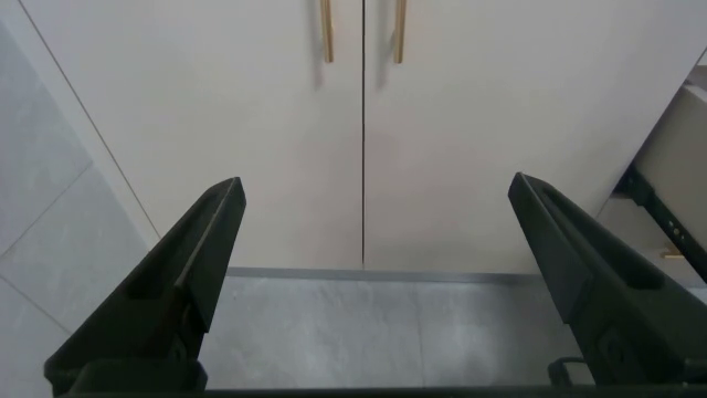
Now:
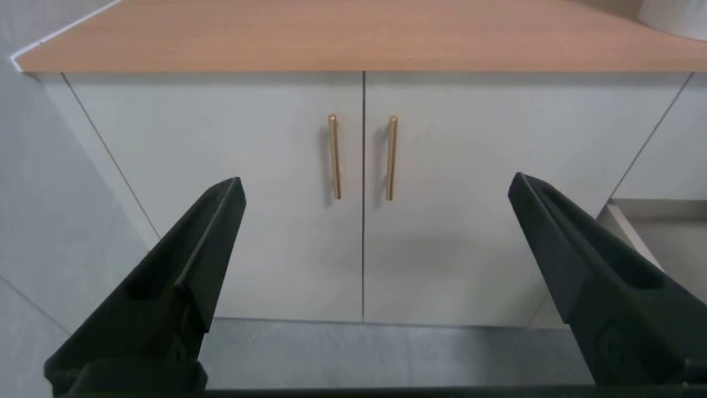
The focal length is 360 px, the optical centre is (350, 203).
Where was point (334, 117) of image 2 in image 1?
out of view
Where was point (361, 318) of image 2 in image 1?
[361, 267]
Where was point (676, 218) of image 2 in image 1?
out of view
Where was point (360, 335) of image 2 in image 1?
[360, 291]
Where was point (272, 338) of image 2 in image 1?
[256, 295]
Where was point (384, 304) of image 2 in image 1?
[390, 244]
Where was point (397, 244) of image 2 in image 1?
[406, 150]
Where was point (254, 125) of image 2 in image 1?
out of view
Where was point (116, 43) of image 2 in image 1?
out of view
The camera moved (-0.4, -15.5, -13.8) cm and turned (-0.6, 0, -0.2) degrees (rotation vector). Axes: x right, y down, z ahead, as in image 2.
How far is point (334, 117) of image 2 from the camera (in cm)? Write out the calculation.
In image 1: out of view, so can't triangulate
Depth by eye ~ 44.1 cm
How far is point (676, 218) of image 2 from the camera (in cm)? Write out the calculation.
In image 1: out of view, so can't triangulate
Depth by eye ~ 59.4 cm
